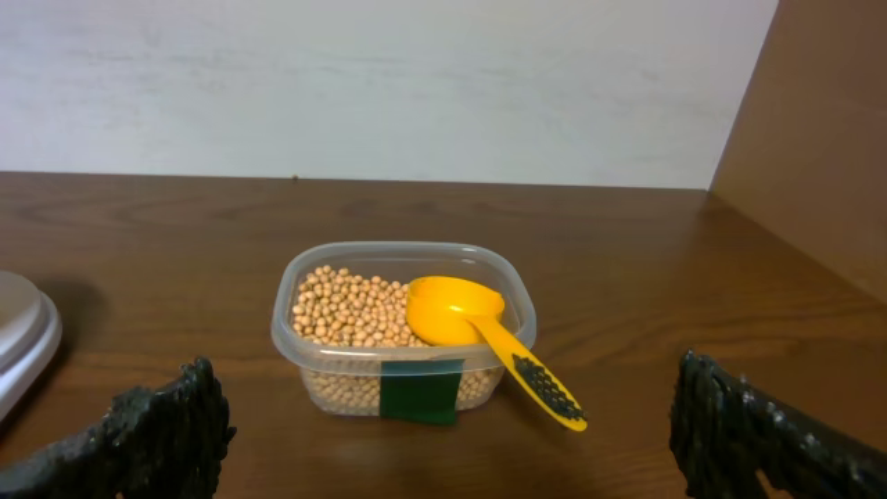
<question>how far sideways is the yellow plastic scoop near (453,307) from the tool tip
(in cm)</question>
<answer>right: 0.8</answer>
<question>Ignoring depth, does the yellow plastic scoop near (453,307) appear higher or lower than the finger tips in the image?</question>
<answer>higher</answer>
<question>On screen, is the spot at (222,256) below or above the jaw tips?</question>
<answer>above</answer>
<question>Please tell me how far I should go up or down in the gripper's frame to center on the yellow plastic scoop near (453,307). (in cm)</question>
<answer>down: 8.3</answer>
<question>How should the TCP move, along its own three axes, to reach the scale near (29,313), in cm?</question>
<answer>left: 26.6, down: 8.8 and forward: 17.0</answer>
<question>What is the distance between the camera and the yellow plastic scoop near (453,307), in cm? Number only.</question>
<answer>28.8</answer>
